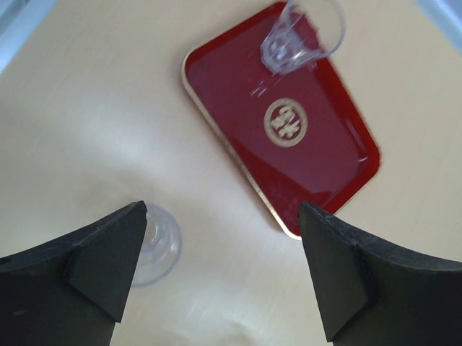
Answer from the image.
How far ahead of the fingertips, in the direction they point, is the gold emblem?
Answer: Approx. 0.176 m
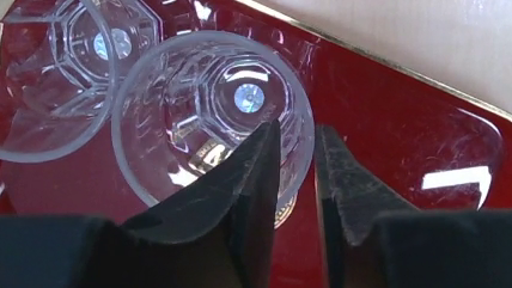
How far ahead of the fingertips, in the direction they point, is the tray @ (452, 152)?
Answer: Approx. 0.028 m
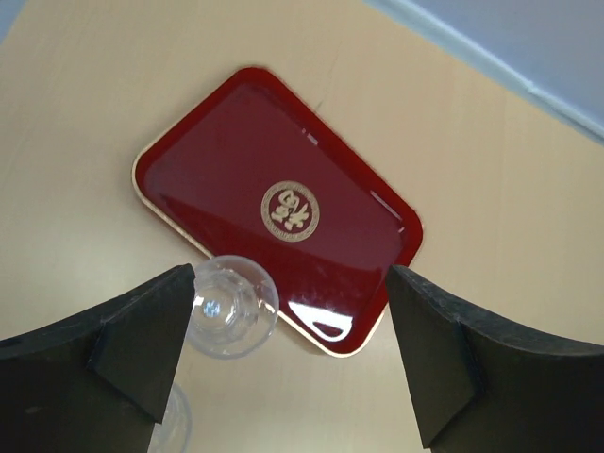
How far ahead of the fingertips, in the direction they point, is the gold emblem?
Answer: Approx. 0.146 m
